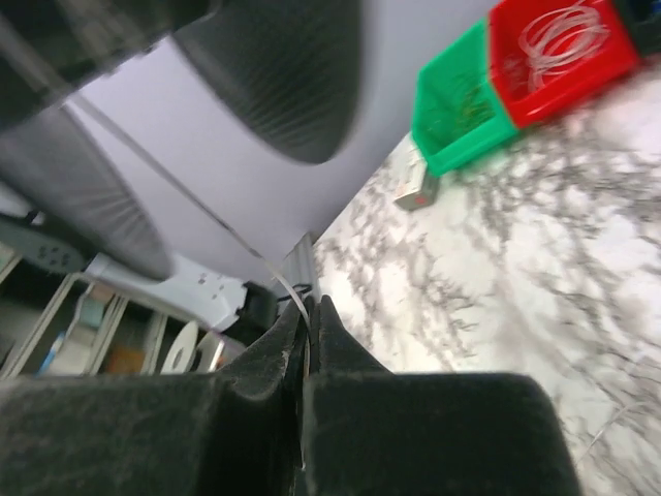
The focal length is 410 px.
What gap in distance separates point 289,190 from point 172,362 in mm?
563

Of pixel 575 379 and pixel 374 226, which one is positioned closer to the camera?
pixel 575 379

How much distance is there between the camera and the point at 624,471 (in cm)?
26.5

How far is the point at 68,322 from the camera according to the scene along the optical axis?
2401mm

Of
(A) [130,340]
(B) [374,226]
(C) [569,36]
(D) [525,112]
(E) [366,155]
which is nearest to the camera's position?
(D) [525,112]

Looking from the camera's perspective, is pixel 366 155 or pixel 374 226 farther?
pixel 366 155

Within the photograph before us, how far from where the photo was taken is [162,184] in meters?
0.784

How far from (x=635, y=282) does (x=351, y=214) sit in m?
0.504

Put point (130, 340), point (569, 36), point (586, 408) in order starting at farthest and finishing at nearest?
point (130, 340), point (569, 36), point (586, 408)

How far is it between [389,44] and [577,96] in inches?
14.57

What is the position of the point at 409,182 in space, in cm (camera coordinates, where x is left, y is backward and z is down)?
(-10.9, -58.1, -9.8)

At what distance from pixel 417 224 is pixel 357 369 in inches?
20.22

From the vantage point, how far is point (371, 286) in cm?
59.9

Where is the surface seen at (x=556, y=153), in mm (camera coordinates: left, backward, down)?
(-240, -433, -105)

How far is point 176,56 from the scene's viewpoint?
0.663 metres

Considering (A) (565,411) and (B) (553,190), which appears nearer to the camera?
(A) (565,411)

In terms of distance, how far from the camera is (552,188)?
416 millimetres

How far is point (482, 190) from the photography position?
50.1 cm

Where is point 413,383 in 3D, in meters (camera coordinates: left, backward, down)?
(-0.007, -0.033, 0.011)

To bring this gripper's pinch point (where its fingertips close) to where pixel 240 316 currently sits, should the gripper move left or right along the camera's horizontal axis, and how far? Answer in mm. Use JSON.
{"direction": "left", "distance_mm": 124}

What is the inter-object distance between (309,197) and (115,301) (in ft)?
7.988

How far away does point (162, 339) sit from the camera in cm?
275.1

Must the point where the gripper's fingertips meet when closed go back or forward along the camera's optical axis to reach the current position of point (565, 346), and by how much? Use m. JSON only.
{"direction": "forward", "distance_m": 0.183}

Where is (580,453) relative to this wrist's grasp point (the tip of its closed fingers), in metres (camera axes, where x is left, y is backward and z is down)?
(-0.184, -0.139, 0.126)

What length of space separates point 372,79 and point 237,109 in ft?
1.997

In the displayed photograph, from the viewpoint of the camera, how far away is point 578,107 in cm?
43.5

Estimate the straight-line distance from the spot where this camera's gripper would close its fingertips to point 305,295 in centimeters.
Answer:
59.8
